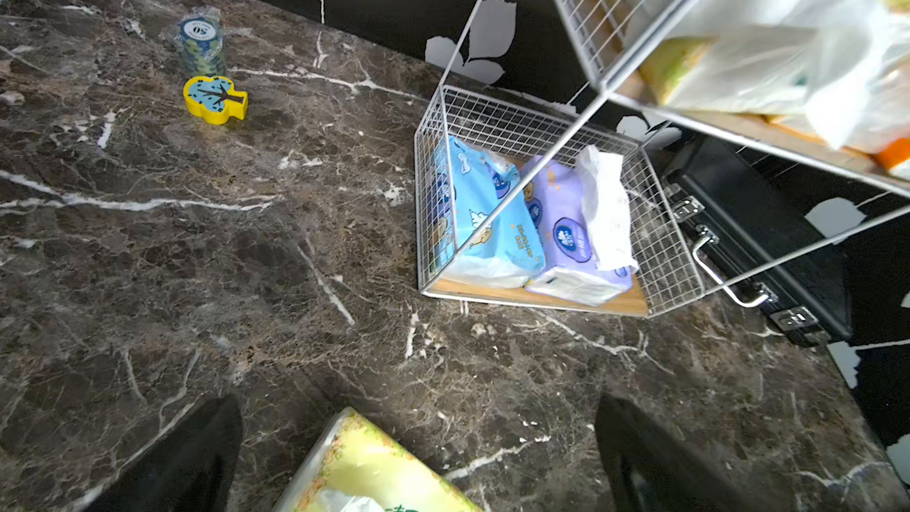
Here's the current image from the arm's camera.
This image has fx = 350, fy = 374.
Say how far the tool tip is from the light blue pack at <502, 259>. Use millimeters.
228 mm

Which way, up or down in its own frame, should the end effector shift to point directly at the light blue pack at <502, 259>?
down

